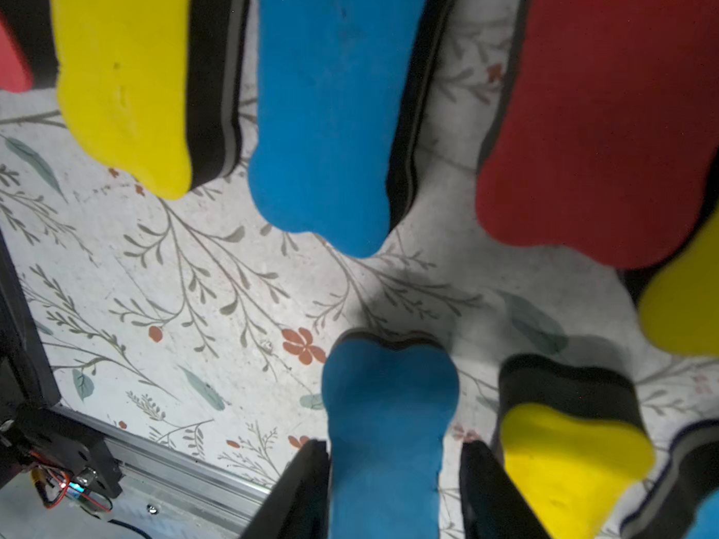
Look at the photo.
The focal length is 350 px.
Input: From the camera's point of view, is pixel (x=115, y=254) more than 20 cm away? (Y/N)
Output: N
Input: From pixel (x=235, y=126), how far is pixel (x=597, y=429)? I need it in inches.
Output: around 4.7 in
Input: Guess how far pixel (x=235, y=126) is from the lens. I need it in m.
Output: around 0.099 m
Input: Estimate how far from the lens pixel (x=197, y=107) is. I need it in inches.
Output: around 3.4 in
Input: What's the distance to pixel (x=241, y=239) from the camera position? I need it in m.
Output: around 0.123 m
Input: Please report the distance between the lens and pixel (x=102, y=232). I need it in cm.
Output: around 14.9 cm
